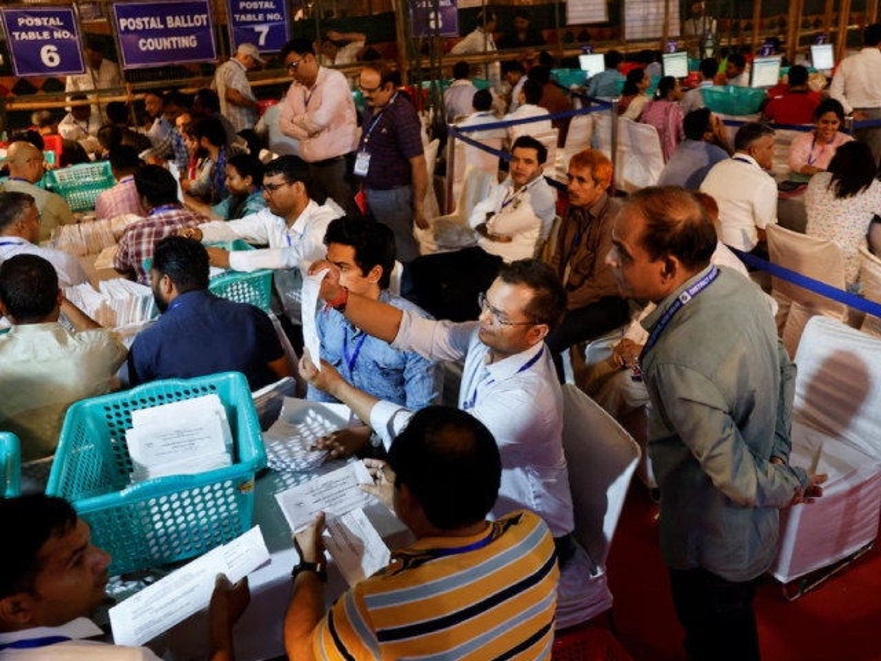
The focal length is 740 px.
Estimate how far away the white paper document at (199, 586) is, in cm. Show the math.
Edge pixels: (113, 634), (266, 545)
Physical size ≈ 36.5 cm
Apparent size = √((266 - 113)² + (634 - 545)²) = 177 px
Distance = focal length × physical size / apparent size = 740 × 36.5 / 177 = 152.6 cm
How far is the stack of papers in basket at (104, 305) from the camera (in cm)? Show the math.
Edge pixels: (66, 298), (149, 287)
Physical size ≈ 34.9 cm
Apparent size = √((149 - 66)² + (298 - 287)²) = 84 px
Distance = focal length × physical size / apparent size = 740 × 34.9 / 84 = 307.5 cm
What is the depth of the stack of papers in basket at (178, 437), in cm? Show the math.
Edge pixels: (127, 448), (230, 428)
Physical size ≈ 25.9 cm
Apparent size = √((230 - 127)² + (448 - 428)²) = 105 px
Distance = focal length × physical size / apparent size = 740 × 25.9 / 105 = 182.5 cm
